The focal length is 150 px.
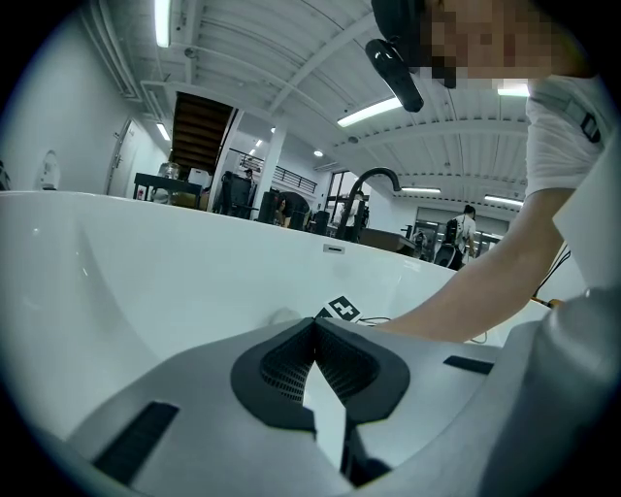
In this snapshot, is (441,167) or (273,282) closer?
(273,282)

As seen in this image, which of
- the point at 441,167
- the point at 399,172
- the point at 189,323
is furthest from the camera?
the point at 399,172

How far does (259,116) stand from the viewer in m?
2.29

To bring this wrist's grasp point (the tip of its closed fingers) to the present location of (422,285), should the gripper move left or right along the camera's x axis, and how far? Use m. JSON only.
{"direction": "right", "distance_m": 0.675}

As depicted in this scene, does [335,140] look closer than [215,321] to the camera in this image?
No

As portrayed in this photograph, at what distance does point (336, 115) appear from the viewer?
220.4 cm

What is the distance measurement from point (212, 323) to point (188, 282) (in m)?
0.13

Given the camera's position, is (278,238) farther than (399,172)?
No

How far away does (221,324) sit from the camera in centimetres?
32.3

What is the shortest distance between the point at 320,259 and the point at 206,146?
13.888ft

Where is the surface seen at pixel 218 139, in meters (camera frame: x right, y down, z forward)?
(-2.177, -2.459, 2.634)

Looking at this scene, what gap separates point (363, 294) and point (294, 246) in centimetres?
45.2

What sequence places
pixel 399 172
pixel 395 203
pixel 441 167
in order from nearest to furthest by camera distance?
pixel 441 167, pixel 399 172, pixel 395 203

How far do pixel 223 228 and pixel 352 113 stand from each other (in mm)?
2623

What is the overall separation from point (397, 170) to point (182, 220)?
15.583 ft

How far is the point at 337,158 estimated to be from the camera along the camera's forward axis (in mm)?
3577

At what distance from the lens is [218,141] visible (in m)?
2.73

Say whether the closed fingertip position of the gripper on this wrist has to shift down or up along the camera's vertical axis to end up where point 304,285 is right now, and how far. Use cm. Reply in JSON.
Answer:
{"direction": "down", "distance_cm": 7.6}

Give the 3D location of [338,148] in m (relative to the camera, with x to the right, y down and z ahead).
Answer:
(0.642, -2.438, 3.278)

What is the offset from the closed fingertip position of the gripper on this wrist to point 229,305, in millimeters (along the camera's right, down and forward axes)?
(-220, 101, 220)

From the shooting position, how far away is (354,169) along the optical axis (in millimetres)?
3968

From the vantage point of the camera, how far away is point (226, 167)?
329.1 centimetres

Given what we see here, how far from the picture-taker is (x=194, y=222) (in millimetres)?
261

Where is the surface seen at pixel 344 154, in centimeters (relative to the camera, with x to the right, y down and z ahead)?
(87.4, -243.6, 356.2)

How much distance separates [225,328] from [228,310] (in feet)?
0.20

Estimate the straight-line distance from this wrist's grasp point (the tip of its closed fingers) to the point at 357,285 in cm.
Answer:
56.1

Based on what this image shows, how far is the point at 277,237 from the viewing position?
37.7 centimetres
